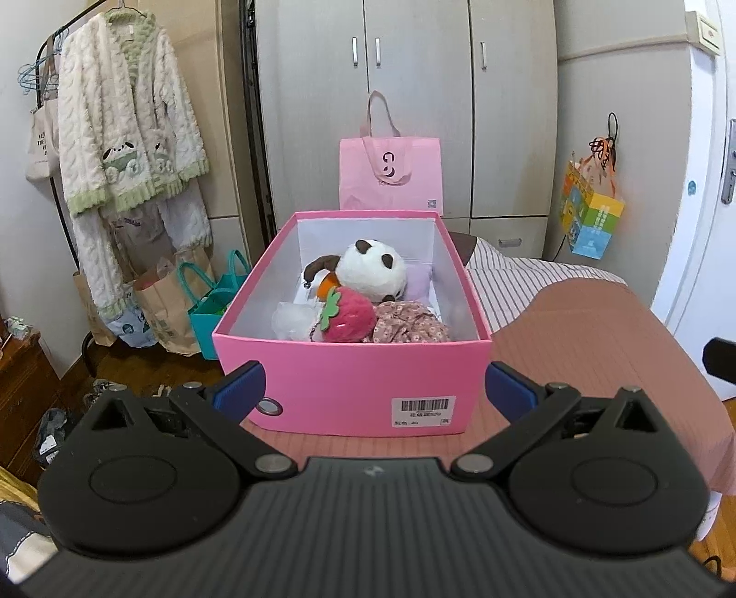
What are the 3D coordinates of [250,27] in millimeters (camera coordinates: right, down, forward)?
(-428, -913, 911)

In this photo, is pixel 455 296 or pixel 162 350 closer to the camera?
pixel 455 296

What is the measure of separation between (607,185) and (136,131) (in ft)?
4.453

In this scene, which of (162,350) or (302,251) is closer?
(302,251)

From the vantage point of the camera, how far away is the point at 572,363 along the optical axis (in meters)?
0.340

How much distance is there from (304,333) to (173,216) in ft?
3.427

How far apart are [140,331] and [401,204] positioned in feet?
3.492

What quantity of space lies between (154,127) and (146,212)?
411 millimetres

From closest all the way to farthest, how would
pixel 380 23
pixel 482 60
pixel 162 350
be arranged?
pixel 380 23, pixel 482 60, pixel 162 350

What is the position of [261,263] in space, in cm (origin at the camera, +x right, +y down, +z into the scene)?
(-11.2, -2.1, 33.9)

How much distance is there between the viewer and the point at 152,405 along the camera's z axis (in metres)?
0.077

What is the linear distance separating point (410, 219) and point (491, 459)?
0.428 meters

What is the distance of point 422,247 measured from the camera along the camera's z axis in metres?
0.485

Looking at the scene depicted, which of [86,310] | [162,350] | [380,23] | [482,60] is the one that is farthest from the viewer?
[162,350]

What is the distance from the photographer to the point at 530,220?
122.1 cm

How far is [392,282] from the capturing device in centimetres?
38.5

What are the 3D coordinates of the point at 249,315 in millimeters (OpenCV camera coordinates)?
(-111, 29, 299)

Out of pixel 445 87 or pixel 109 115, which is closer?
pixel 109 115

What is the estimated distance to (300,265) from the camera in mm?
499

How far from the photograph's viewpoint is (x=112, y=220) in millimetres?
798

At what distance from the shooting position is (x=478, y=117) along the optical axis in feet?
3.344

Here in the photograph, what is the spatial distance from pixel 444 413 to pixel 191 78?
4.308ft

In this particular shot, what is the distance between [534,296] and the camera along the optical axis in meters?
0.467
